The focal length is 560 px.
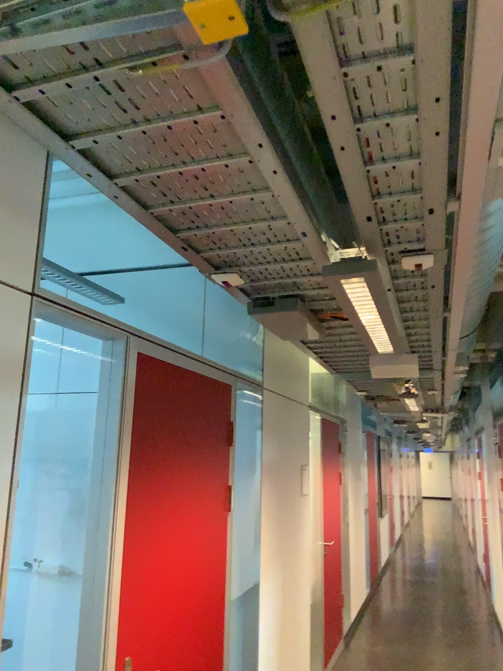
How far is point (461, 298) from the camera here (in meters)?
1.93

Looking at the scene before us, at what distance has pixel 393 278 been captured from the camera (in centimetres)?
176

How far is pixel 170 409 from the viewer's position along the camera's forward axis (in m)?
2.10

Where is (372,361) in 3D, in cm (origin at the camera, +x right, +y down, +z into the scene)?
(64, 18, 295)

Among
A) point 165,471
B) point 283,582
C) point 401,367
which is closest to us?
point 165,471

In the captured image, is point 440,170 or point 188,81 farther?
point 440,170

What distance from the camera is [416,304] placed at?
6.61 ft

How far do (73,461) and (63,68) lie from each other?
10.3ft

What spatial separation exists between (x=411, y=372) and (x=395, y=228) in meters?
1.87

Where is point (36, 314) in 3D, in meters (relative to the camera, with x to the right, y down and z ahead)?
(-0.58, -0.04, 1.50)

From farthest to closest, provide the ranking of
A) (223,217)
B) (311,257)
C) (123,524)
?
(123,524) → (311,257) → (223,217)

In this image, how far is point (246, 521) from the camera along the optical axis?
9.55 ft

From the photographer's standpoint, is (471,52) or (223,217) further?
(223,217)

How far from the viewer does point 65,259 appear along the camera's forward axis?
384cm

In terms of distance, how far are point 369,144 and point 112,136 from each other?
0.47 m

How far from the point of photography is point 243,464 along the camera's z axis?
292 cm

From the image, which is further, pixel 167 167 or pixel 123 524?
pixel 123 524

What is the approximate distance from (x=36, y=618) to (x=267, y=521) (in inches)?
60.3

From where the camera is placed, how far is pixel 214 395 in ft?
8.41

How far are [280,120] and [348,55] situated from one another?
0.68 m

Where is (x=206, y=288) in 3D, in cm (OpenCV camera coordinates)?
(-28, -25, 353)

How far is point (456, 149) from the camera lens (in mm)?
1047

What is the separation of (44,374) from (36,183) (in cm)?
251
